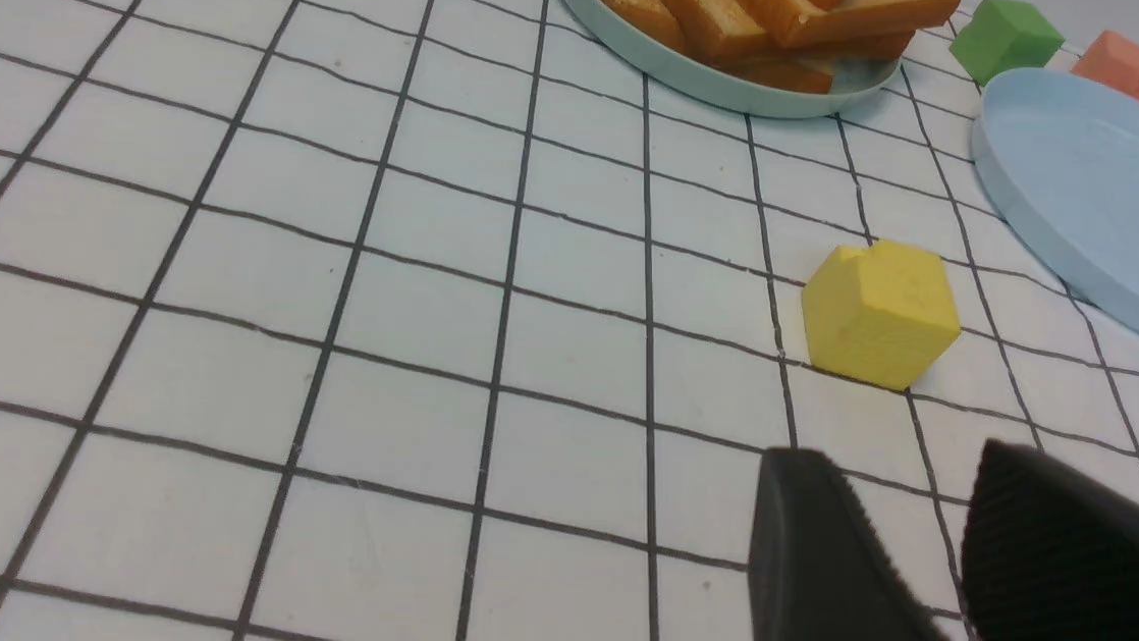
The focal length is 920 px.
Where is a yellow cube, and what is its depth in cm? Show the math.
Location: (878, 315)
Endpoints: (802, 289), (959, 334)
Apparent size = sqrt((959 - 802)^2 + (334 - 289)^2) = 163 px
Physical size: about 5.3 cm
Depth = focal length * physical size / apparent size = 920 * 5.3 / 163 = 29.9 cm
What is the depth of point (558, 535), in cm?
23.3
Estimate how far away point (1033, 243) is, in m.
0.397
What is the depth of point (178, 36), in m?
0.317
